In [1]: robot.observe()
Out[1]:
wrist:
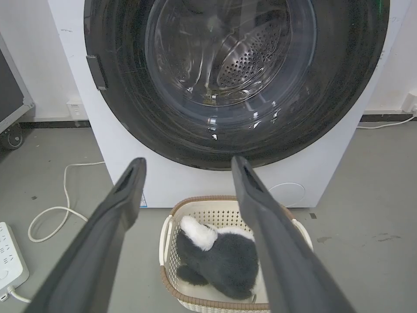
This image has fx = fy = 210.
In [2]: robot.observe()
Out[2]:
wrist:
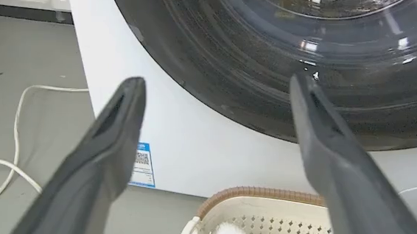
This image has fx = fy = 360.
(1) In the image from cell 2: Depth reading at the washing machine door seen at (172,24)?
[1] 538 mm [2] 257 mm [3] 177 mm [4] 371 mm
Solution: 4
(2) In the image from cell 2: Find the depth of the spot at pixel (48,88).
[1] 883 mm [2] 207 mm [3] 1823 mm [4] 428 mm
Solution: 1
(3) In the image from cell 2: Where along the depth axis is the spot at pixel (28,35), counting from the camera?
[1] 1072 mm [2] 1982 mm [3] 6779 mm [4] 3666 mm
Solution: 1
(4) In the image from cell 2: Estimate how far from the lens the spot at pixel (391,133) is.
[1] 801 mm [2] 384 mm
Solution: 2
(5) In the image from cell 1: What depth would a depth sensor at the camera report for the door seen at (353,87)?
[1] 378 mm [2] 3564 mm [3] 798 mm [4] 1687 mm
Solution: 1
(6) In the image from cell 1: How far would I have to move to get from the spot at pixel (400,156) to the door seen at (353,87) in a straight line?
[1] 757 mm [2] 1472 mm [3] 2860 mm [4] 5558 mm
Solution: 1
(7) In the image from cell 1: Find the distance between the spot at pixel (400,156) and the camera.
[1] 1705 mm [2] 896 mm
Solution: 2
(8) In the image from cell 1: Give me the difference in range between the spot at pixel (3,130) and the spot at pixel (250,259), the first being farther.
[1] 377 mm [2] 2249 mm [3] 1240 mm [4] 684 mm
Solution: 1
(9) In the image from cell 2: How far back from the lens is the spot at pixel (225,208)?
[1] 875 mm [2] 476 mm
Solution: 2
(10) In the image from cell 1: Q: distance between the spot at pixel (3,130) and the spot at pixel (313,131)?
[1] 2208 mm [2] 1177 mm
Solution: 2
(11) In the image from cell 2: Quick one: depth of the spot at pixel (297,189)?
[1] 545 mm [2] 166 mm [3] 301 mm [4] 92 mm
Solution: 1
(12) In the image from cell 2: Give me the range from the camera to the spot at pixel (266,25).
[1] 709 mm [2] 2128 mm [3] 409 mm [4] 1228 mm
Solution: 3
